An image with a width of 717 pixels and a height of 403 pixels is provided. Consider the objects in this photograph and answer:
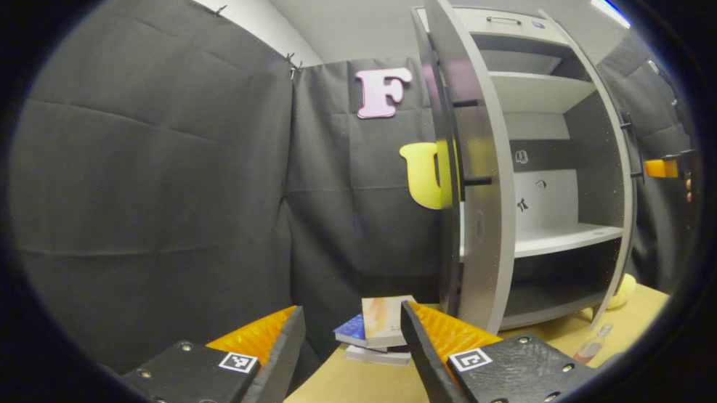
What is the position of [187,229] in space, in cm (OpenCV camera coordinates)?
(-50.7, 10.5, 55.1)

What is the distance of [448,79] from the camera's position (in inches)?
14.61

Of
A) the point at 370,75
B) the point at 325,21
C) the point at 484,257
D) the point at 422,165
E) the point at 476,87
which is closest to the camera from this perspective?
the point at 476,87

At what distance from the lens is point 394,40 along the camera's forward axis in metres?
2.076

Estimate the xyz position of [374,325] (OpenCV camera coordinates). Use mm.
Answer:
(47, 380, 543)

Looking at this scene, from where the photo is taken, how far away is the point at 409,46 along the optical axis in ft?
7.134

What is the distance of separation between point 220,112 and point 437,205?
35.40 inches

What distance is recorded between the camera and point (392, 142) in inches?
36.86

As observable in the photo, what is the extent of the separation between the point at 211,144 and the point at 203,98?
0.200 m

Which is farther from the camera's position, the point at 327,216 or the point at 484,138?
the point at 327,216

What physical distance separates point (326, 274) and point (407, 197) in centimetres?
49.6

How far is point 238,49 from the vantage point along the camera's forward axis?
72.1cm

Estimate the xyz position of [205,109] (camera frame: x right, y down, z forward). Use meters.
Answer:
(-0.526, -0.357, 0.616)

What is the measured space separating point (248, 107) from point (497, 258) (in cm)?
98.3

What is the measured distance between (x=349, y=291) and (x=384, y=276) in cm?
17.2

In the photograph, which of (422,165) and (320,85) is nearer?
(422,165)

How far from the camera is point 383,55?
2.404 meters

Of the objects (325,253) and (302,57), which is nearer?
(325,253)

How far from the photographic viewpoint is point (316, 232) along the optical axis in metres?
0.950

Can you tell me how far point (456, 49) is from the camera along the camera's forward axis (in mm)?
228

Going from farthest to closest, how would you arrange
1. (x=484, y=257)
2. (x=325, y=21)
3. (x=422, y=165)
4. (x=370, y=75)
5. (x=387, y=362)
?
(x=325, y=21) → (x=370, y=75) → (x=422, y=165) → (x=387, y=362) → (x=484, y=257)

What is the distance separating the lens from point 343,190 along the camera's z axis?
0.947m

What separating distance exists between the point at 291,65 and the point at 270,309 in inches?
56.04
